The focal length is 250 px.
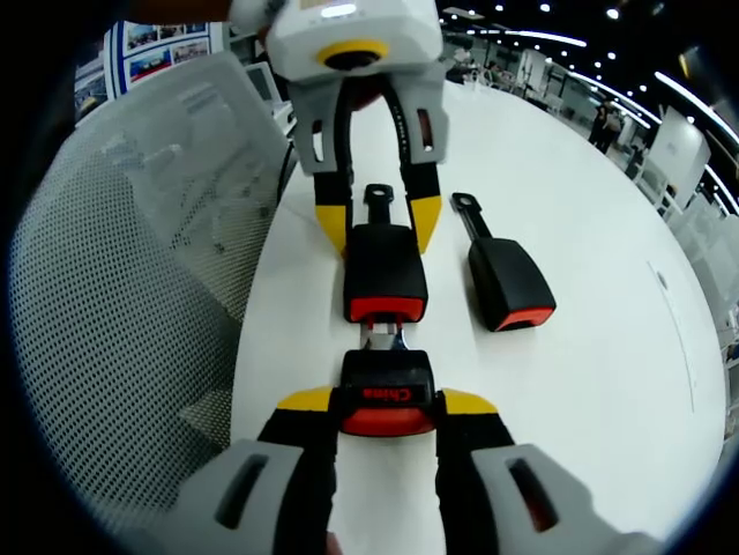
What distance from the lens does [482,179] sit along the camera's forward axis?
27.4 centimetres

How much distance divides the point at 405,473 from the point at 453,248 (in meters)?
0.174

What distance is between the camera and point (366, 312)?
14.6 centimetres

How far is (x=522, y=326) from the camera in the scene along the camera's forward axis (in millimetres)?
154

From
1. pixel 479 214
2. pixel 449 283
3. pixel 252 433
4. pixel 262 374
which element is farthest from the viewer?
pixel 479 214

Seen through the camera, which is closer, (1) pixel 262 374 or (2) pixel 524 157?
(1) pixel 262 374

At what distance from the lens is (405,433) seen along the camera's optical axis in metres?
0.109

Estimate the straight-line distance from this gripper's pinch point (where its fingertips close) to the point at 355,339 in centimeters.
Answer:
4.2

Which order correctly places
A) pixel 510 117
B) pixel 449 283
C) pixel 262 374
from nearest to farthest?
pixel 262 374
pixel 449 283
pixel 510 117

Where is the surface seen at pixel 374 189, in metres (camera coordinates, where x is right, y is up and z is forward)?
(-0.002, 0.096, 0.236)

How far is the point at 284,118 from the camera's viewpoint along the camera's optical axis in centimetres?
57.9

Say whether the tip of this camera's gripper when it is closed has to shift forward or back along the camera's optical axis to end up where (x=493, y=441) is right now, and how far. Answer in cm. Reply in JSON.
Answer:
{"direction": "back", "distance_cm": 6.4}

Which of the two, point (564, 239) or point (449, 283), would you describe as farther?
point (564, 239)

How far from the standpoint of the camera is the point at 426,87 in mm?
105

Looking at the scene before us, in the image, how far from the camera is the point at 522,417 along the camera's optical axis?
0.122 m

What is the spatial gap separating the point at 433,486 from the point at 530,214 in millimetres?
286

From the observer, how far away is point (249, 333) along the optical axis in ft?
0.493

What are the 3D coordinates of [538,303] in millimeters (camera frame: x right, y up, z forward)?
(108, -13, 137)

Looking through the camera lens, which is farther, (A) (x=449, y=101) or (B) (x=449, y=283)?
(A) (x=449, y=101)

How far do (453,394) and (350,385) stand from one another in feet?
0.165

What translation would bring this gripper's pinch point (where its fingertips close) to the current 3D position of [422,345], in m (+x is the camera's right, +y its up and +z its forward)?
(0.025, 0.022, 0.027)

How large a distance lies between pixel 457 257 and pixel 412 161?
0.092 m

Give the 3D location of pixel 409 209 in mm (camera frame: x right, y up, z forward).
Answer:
(22, 49, 158)

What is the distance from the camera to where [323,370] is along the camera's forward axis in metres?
0.140

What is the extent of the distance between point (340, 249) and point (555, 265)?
209 mm

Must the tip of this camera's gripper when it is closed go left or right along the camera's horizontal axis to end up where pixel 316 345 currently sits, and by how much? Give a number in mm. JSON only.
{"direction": "left", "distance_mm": 42}
